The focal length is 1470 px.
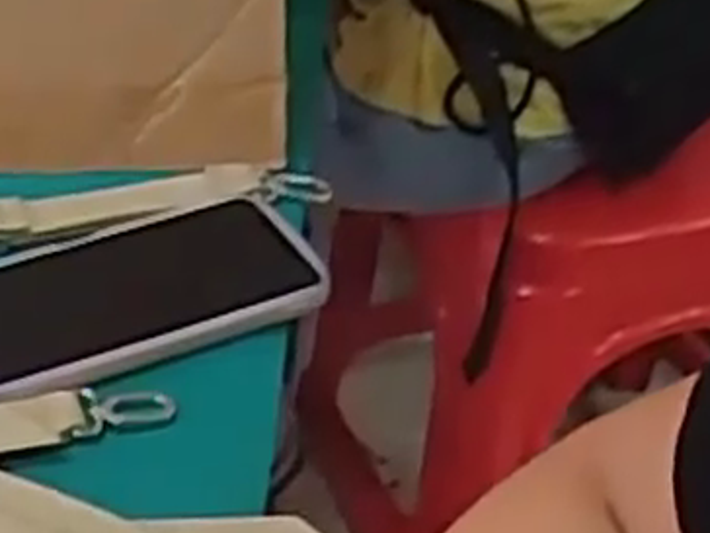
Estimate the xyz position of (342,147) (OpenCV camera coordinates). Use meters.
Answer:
(-0.010, -0.084, 1.058)

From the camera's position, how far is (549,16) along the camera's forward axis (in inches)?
41.23

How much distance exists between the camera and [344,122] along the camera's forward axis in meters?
1.081

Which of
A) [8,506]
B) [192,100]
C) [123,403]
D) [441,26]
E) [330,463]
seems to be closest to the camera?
[8,506]

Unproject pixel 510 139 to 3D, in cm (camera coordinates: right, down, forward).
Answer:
(10.9, -9.0, 108.2)

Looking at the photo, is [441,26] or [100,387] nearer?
[100,387]

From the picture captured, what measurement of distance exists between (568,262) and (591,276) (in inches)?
0.89

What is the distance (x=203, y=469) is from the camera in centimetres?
63.4

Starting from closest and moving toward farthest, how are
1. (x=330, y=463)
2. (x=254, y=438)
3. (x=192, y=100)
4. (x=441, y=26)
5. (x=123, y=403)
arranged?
(x=123, y=403)
(x=254, y=438)
(x=192, y=100)
(x=441, y=26)
(x=330, y=463)

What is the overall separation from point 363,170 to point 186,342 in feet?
1.555

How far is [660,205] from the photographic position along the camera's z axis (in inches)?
46.42

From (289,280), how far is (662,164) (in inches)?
23.51

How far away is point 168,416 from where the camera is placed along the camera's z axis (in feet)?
1.934

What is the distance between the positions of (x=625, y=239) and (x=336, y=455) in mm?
492

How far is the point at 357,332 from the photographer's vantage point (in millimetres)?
1671

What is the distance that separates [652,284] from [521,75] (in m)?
0.236

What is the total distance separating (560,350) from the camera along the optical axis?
1.199 m

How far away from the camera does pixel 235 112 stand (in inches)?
28.90

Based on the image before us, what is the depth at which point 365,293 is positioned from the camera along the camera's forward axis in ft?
5.362

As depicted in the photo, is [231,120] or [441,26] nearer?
[231,120]

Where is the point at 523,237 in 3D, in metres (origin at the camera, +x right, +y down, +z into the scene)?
(0.127, -0.022, 1.156)

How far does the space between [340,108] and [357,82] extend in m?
0.046
